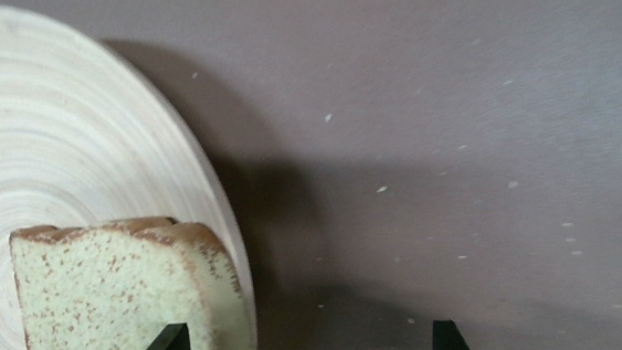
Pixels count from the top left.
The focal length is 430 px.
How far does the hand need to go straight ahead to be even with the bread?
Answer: 0.021 metres
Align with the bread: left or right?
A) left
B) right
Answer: A
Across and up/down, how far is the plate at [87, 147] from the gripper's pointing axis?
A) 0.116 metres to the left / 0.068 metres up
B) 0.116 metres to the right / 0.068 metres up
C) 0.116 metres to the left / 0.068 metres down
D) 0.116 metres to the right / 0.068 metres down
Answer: A
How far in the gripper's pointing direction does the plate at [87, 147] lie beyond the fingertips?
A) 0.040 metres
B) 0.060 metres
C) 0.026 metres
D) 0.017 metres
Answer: B
